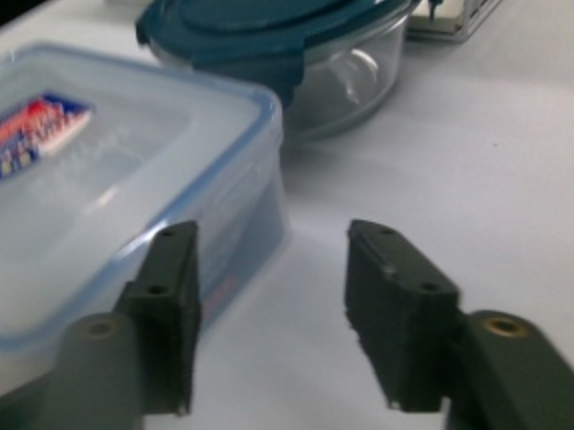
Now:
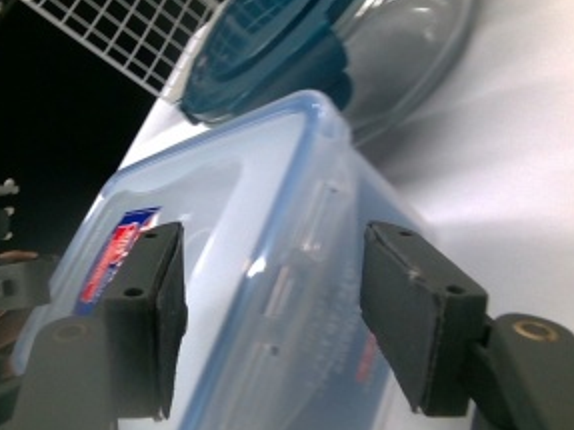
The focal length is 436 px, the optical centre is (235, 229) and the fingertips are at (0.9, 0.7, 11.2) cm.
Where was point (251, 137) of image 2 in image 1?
[206, 98]
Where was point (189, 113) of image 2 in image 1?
[143, 31]
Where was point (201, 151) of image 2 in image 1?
[151, 80]
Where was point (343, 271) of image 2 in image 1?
[231, 233]
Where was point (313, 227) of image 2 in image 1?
[231, 196]
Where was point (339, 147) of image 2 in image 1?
[273, 146]
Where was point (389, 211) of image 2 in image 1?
[273, 207]
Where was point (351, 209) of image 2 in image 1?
[258, 193]
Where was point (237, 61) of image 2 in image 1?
[212, 19]
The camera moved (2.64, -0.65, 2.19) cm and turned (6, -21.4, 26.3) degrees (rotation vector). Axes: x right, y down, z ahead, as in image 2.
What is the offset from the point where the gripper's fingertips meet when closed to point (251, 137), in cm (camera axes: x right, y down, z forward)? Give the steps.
Match in image 1: (206, 98)
Lens distortion: small
Corrected for the turn = (206, 98) rotated by (-6, 21.4, -26.3) degrees = (320, 132)
Shift in x = 320 - 251 = 69 px
Pixels from centre = 320 - 235 = 85 px
Depth = (focal length * move right - pixels from centre * move ahead) / shift = (436 * 2.64 - 85 * 2.19) / 69 = (1151.04 - 186.15) / 69 = 964.89 / 69 = 14.0 cm
Right of the camera = (x - centre x) * depth / focal length = (251 - 235) * 14.0 / 436 = 0.5 cm
Down from the camera = (y - centre y) * depth / focal length = (137 - 229) * 14.0 / 436 = -3.0 cm
From the fingertips = (right, down, depth) - fingertips = (0.5, -3.0, 14.0) - (0.9, 0.7, 11.2) = (-0.4, -3.7, 2.8) cm
Would the fingertips close on that exact spot? no
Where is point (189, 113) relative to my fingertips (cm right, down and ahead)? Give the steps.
Match in image 1: (143, 31)
Lens distortion: small
Corrected for the turn = (143, 31) rotated by (-6, 21.4, -26.3) degrees = (240, 110)
Shift in x = 240 - 189 = 51 px
Pixels from centre = 240 - 235 = 5 px
Depth = (focal length * move right - pixels from centre * move ahead) / shift = (436 * 2.64 - 5 * 2.19) / 51 = (1151.04 - 10.95) / 51 = 1140.09 / 51 = 22.4 cm
Right of the camera = (x - centre x) * depth / focal length = (189 - 235) * 22.4 / 436 = -2.4 cm
Down from the camera = (y - centre y) * depth / focal length = (113 - 229) * 22.4 / 436 = -6.0 cm
From the fingertips = (right, down, depth) - fingertips = (-2.4, -6.0, 22.4) - (0.9, 0.7, 11.2) = (-3.3, -6.7, 11.2) cm
Would the fingertips close on that exact spot? no
